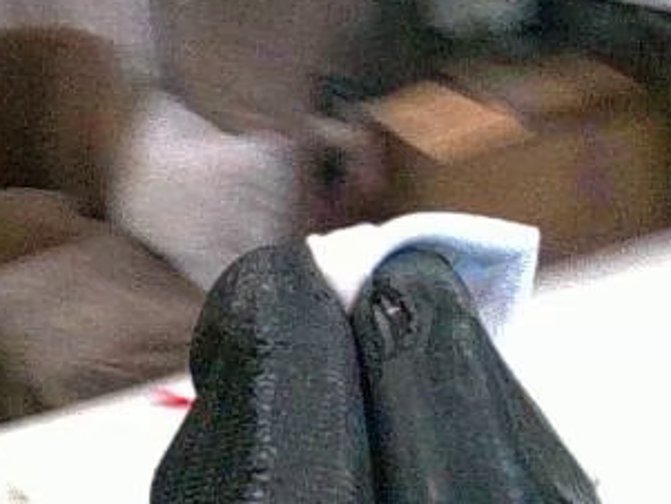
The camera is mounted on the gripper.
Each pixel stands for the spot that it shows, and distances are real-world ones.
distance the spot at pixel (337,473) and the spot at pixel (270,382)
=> I'd say 1 centimetre.
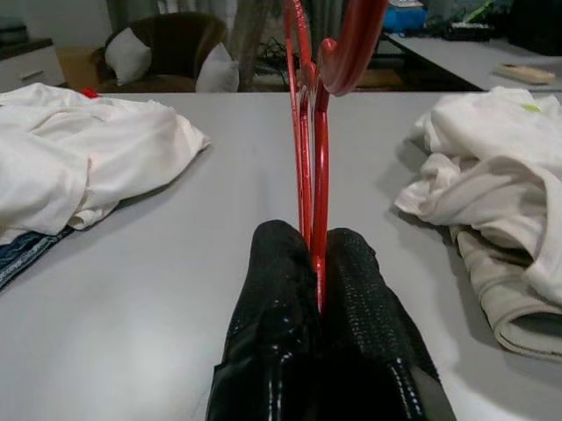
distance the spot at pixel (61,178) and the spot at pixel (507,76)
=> I'd say 84 centimetres.
